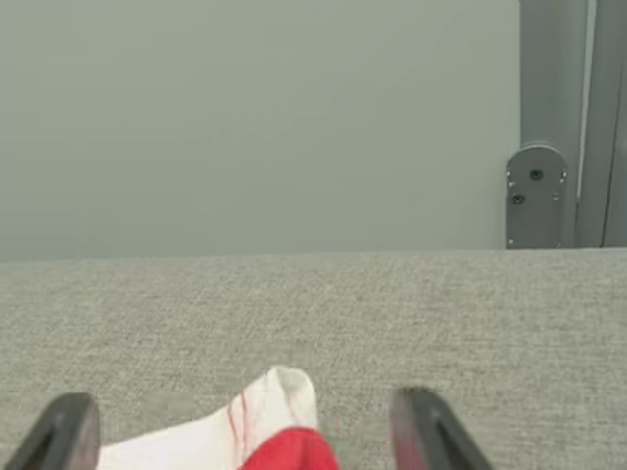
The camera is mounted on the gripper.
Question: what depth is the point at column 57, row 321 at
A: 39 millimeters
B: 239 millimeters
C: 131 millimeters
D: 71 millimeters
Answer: B

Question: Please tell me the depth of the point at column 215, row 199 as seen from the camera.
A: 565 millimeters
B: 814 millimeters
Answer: A

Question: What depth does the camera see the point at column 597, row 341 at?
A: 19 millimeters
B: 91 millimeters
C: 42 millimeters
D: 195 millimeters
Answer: D

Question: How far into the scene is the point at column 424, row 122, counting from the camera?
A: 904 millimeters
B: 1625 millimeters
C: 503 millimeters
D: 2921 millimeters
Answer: C

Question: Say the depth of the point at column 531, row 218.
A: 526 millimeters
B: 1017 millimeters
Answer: A

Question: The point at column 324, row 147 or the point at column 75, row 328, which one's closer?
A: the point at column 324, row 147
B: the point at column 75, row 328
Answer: B

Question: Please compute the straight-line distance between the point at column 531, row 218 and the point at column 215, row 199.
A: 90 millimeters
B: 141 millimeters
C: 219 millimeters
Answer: C

